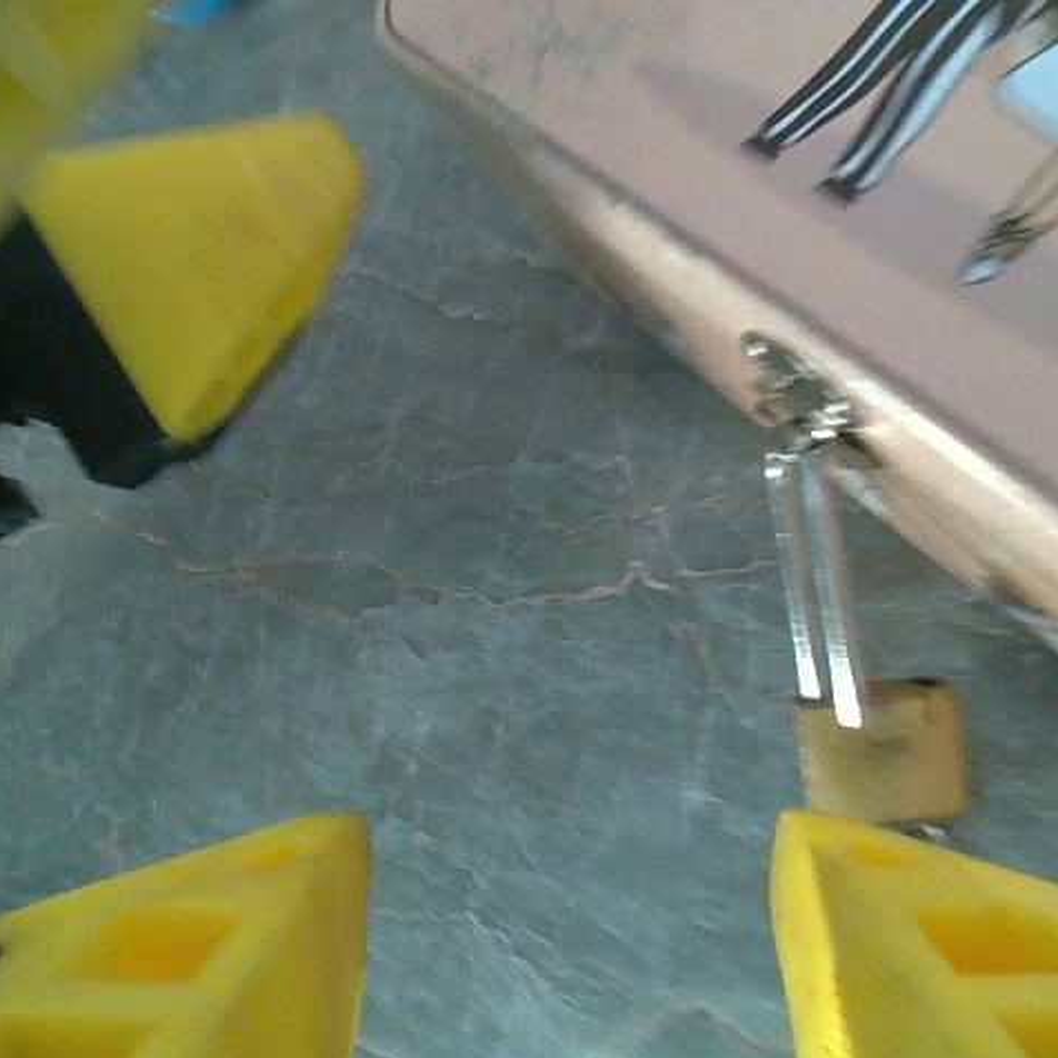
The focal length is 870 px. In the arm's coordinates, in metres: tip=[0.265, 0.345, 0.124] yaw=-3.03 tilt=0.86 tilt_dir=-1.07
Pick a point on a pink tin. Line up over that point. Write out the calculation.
Pink tin: at (1007, 334)
Going straight down, the gripper lands at: (777, 835)
Offset right in the picture ≈ 0.052 m
Offset up in the picture ≈ 0.061 m
Picture right, in the arm's axes = (cos(yaw), sin(yaw)) = (cos(-3.03), sin(-3.03)) = (-0.994, -0.111)
Picture up, in the arm's axes = (-sin(yaw), cos(yaw)) = (0.111, -0.994)
Move = offset right · picture right + offset up · picture up = 0.052 · (-0.994, -0.111) + 0.061 · (0.111, -0.994) = (-0.045, -0.066) m
Goal = tip + move = (0.265, 0.345) + (-0.045, -0.066) = (0.220, 0.279) m
Distance to move = √((-0.045)² + (-0.066)²) = 0.080 m
Lined up to begin with (within 0.02 m)? 0.080 ≥ 0.02, so no
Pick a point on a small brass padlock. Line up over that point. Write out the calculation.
Small brass padlock: at (885, 752)
Going straight down, the gripper lands at: (777, 835)
Offset right in the picture ≈ 0.026 m
Offset up in the picture ≈ 0.014 m
Picture right, in the arm's axes = (cos(yaw), sin(yaw)) = (cos(-3.03), sin(-3.03)) = (-0.994, -0.111)
Picture up, in the arm's axes = (-sin(yaw), cos(yaw)) = (0.111, -0.994)
Move = offset right · picture right + offset up · picture up = 0.026 · (-0.994, -0.111) + 0.014 · (0.111, -0.994) = (-0.024, -0.017) m
Goal = tip + move = (0.265, 0.345) + (-0.024, -0.017) = (0.241, 0.328) m
Distance to move = √((-0.024)² + (-0.017)²) = 0.029 m
Lined up to begin with (within 0.02 m)? 0.029 ≥ 0.02, so no
